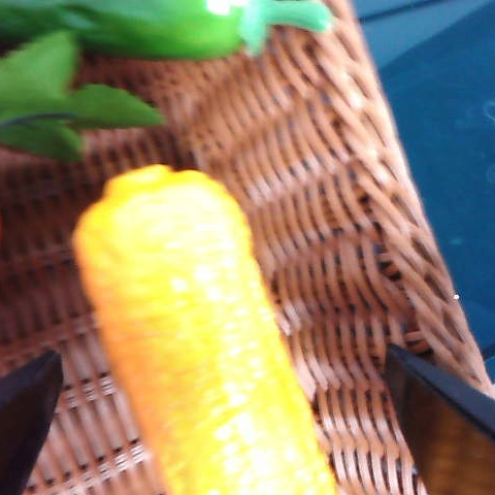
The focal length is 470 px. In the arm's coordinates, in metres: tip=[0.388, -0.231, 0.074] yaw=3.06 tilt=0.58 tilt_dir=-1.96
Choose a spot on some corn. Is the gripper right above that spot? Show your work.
Corn: at (197, 340)
Where the gripper would land: (229, 360)
Gap right in the picture ≈ -0.010 m
Gap up in the picture ≈ 0.005 m
Picture right, in the arm's axes = (cos(yaw), sin(yaw)) = (cos(3.06), sin(3.06)) = (-0.997, 0.082)
Picture up, in the arm's axes = (-sin(yaw), cos(yaw)) = (-0.082, -0.997)
Move = gap right × picture right + gap up × picture up = -0.010 × (-0.997, 0.082) + 0.005 × (-0.082, -0.997) = (0.010, -0.006) m
Target = tip + move = (0.388, -0.231) + (0.010, -0.006) = (0.398, -0.237) m
Length of the move = √(0.010² + (-0.006)²) = 0.012 m
Lined up (within 0.02 m)? 0.012 < 0.02, so yes
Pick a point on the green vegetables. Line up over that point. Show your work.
Green vegetables: at (43, 114)
Where the gripper would land: (229, 360)
Gap right in the picture ≈ -0.051 m
Gap up in the picture ≈ 0.066 m
Picture right, in the arm's axes = (cos(yaw), sin(yaw)) = (cos(3.06), sin(3.06)) = (-0.997, 0.082)
Picture up, in the arm's axes = (-sin(yaw), cos(yaw)) = (-0.082, -0.997)
Move = gap right × picture right + gap up × picture up = -0.051 × (-0.997, 0.082) + 0.066 × (-0.082, -0.997) = (0.045, -0.070) m
Target = tip + move = (0.388, -0.231) + (0.045, -0.070) = (0.433, -0.301) m
Length of the move = √(0.045² + (-0.070)²) = 0.083 m
Lined up already (within 0.02 m)? 0.083 ≥ 0.02, so no
